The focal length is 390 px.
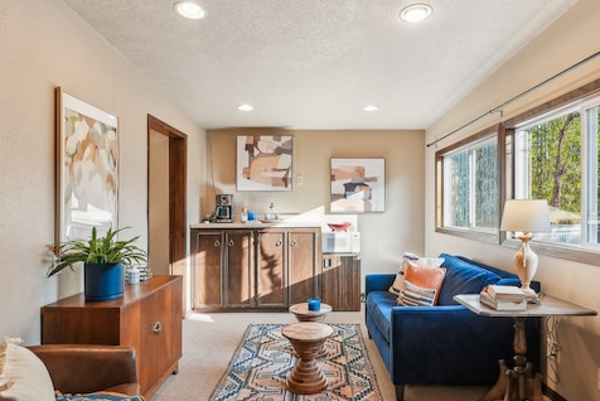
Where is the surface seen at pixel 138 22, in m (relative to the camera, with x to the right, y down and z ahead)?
(-0.99, -1.10, 2.46)

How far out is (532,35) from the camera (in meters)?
2.51

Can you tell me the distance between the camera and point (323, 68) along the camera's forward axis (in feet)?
10.4

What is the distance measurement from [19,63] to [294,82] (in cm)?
208

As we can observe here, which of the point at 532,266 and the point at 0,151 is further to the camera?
the point at 532,266

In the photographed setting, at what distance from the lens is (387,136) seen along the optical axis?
17.8ft

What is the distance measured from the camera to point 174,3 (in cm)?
223

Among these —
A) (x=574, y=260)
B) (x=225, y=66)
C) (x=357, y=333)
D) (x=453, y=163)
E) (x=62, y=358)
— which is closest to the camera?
(x=62, y=358)

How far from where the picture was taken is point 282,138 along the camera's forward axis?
17.7 feet

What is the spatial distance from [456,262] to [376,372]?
115 cm

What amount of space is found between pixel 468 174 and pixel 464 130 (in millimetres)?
506

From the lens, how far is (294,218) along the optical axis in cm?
538

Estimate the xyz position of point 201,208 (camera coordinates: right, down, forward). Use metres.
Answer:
(-1.32, 0.11, 5.30)

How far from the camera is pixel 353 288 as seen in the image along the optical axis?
4.71 m

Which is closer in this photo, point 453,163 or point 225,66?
point 225,66

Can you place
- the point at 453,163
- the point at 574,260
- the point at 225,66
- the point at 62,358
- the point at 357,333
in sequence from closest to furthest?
the point at 62,358
the point at 574,260
the point at 225,66
the point at 357,333
the point at 453,163

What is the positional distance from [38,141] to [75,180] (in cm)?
34

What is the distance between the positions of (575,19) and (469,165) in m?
2.09

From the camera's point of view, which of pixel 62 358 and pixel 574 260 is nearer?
pixel 62 358

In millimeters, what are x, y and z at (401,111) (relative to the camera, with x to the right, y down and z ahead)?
(1183, -1027, 4471)

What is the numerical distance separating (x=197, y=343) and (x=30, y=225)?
2.09 m

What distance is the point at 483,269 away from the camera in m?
2.95

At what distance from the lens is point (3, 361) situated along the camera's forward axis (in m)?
1.46
